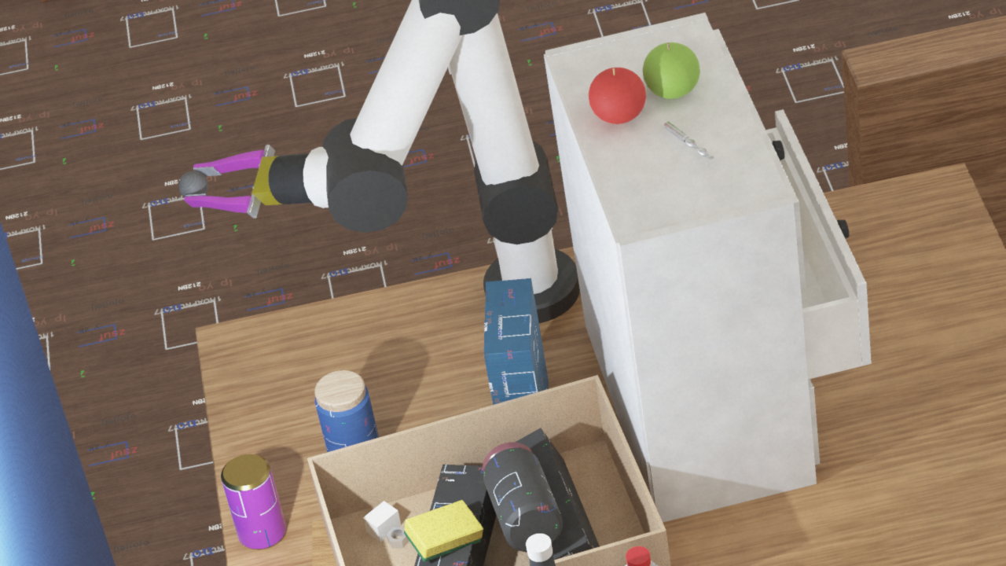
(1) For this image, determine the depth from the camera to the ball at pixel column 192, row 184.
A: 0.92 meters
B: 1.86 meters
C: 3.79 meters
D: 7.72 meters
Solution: C
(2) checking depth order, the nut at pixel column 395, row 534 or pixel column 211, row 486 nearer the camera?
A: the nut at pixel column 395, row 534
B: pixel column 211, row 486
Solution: A
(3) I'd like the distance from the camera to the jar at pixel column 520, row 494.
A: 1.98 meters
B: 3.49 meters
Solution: B
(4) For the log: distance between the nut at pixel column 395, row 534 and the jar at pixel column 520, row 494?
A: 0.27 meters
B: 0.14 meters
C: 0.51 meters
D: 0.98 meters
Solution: A
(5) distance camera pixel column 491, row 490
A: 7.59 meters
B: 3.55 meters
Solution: B
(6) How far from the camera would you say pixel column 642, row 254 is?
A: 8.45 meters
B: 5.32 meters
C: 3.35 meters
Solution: C
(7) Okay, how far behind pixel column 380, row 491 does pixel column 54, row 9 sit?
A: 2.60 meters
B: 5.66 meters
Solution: A
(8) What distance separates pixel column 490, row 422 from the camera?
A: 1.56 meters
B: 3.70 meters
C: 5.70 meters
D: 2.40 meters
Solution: B
